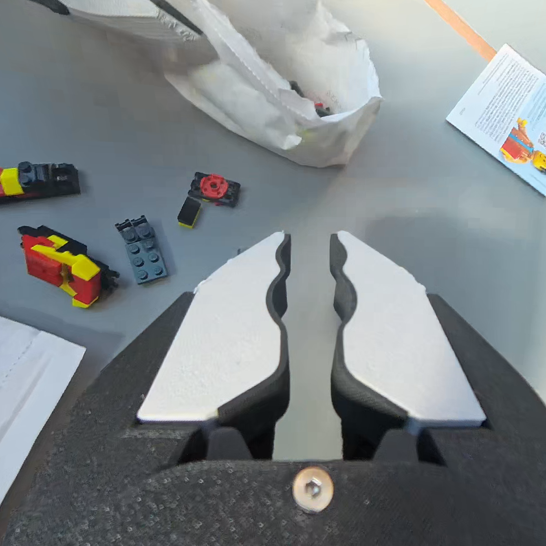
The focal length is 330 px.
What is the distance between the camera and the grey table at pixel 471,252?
Somewhere near 221 mm.
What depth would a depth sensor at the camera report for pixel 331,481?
Roughly 51 mm.
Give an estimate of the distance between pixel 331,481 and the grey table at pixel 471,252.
About 222 mm.
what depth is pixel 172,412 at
67 mm, roughly.
